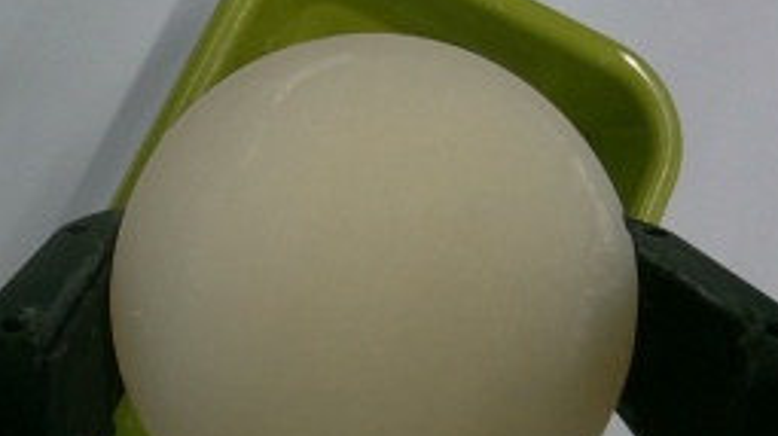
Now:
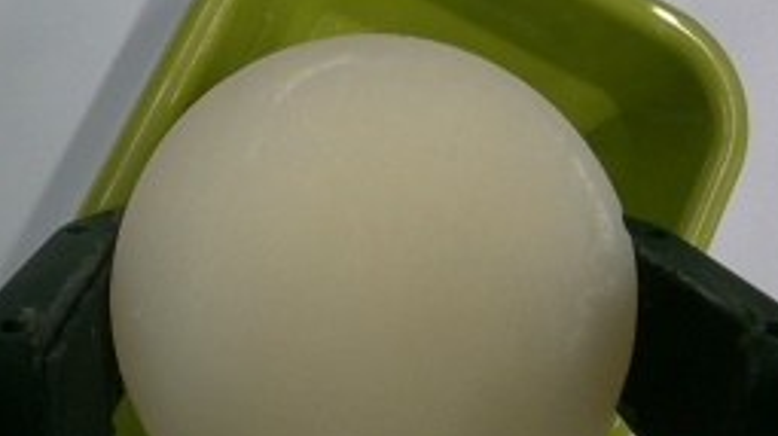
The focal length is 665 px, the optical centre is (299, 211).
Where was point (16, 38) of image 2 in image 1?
[43, 68]
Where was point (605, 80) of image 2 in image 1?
[561, 103]
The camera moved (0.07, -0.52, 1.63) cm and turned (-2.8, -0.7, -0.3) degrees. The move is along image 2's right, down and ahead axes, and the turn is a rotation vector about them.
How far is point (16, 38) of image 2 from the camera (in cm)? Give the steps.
Same point in image 1: (43, 68)
Lens distortion: small
With the camera's turn undone = (43, 68) rotated by (2.8, 0.7, 0.3) degrees = (50, 33)
Disparity in x = 50 − 16 = 34 px
Pixels from centre = 50 − 299 = -249 px
Depth = (focal length × move right − pixels from centre × move ahead) / disparity = (665 × 0.07 − (-249) × 1.63) / 34 = (46.55 − (-405.87)) / 34 = 452.42 / 34 = 13.3 cm
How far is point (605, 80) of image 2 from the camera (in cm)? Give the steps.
Same point in image 1: (561, 103)
Lens distortion: small
With the camera's turn undone = (561, 103) rotated by (2.8, 0.7, 0.3) degrees = (574, 70)
Disparity in x = 574 − 605 = -31 px
Pixels from centre = 574 − 299 = 275 px
Depth = (focal length × move right − pixels from centre × move ahead) / disparity = (665 × 0.07 − 275 × 1.63) / (-31) = (46.55 − 448.25) / (-31) = -401.7 / (-31) = 13.0 cm
